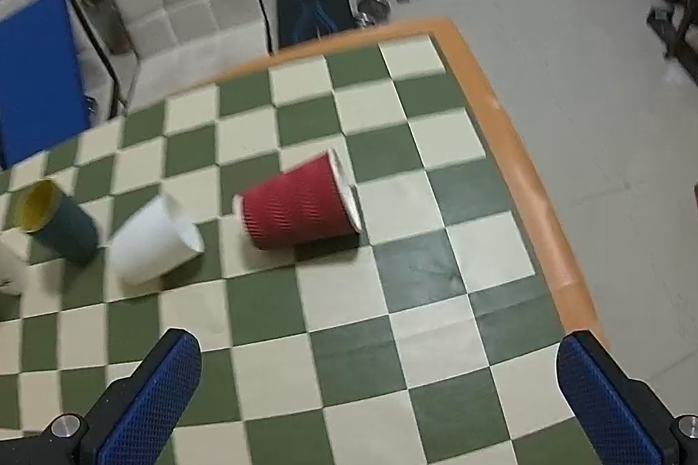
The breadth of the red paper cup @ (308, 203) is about 7.0 cm.
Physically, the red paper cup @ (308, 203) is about 10.7 cm in length.
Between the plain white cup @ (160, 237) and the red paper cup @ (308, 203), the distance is 15.4 cm.
